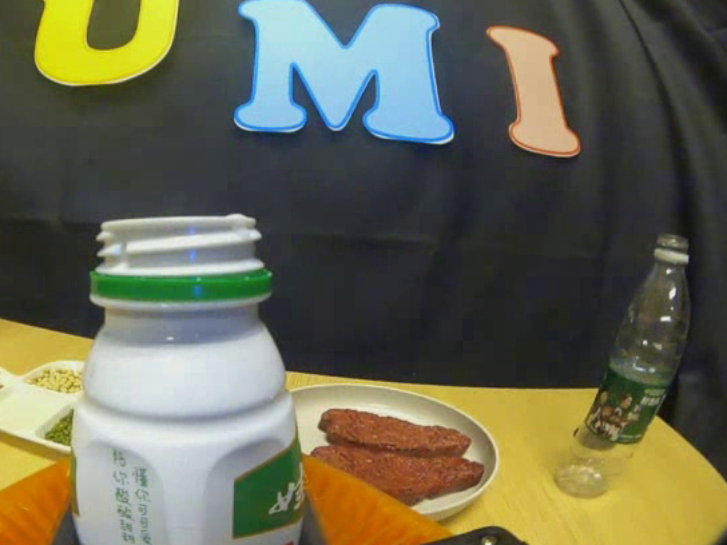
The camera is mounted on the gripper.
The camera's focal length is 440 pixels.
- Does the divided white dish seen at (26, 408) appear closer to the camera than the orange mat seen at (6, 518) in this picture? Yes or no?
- No
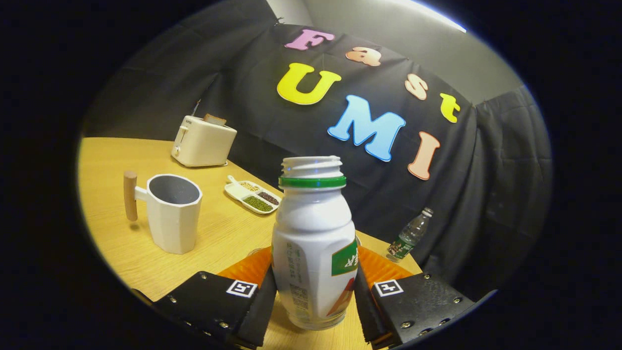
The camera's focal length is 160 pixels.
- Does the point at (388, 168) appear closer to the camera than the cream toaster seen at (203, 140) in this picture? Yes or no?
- No
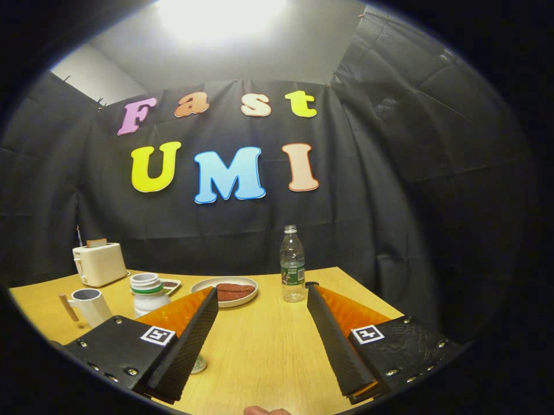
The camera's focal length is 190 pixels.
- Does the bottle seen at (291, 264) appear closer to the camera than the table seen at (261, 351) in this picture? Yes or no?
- No
